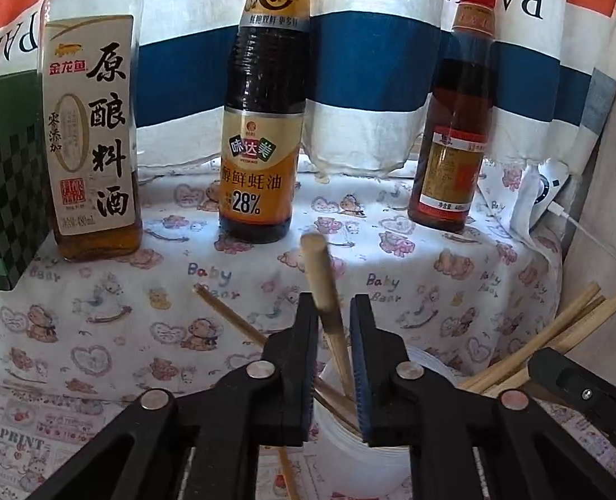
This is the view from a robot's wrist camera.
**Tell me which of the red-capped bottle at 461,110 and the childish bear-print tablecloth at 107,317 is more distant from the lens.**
The red-capped bottle

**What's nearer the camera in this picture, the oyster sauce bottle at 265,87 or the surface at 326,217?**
The oyster sauce bottle at 265,87

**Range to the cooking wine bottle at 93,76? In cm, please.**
Around 15.5 cm

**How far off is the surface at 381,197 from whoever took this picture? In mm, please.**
Around 357 mm

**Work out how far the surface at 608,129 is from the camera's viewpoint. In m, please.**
Around 0.246 m

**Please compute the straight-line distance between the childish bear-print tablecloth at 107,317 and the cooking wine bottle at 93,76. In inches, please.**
Around 6.5 in

